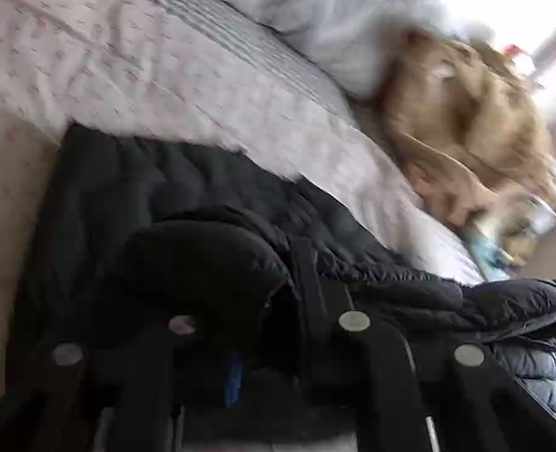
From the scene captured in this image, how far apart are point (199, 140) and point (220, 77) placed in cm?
12.8

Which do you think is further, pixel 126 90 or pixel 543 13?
pixel 543 13

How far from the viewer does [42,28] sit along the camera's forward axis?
0.353 metres

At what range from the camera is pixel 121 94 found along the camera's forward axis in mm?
406

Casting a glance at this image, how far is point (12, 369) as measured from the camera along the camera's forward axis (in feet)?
0.684

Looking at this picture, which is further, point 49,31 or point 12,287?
point 49,31

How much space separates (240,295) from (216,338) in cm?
1.7

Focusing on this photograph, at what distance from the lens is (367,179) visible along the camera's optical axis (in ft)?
2.346

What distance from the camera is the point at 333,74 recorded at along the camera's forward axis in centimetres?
93.0

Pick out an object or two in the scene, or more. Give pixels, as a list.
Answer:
- dark navy quilted puffer jacket (183,200)

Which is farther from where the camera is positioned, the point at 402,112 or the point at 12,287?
the point at 402,112

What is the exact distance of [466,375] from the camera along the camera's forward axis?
6.8 centimetres

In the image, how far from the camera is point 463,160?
37.25 inches

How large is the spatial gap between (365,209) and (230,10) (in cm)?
49.9

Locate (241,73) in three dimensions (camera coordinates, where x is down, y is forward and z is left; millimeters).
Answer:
(-238, 557, 57)

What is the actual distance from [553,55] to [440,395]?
79.12 inches

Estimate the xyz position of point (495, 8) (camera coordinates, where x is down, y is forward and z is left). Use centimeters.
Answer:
(-81.1, 112.7, -87.6)

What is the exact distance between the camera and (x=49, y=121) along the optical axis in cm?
32.7
